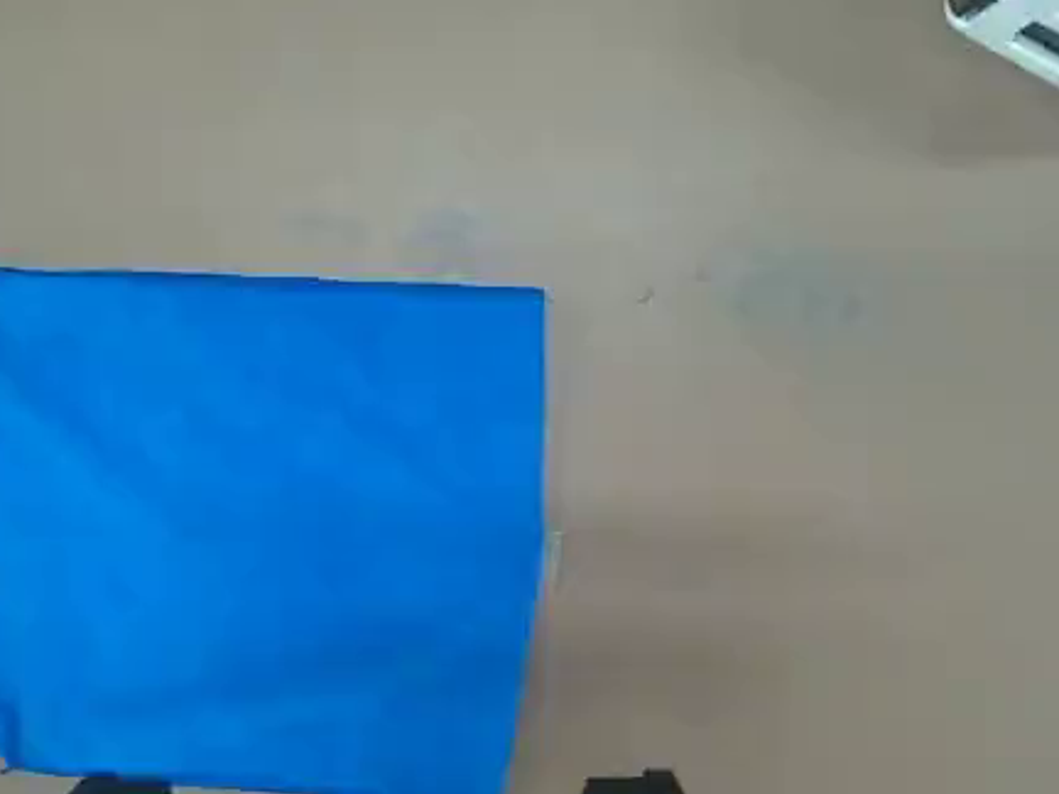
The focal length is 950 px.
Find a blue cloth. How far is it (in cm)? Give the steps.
Location: (253, 520)
Opposite edges: (227, 788), (252, 279)
Size in the image = sqrt((252 - 227)^2 + (788 - 279)^2) = 510 px
Actual size: about 34.3 cm
Distance from the camera = focal length * actual size / size in the image = 950 * 34.3 / 510 = 63.9 cm
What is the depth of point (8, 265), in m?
0.606
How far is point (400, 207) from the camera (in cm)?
58.5
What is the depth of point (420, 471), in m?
0.605
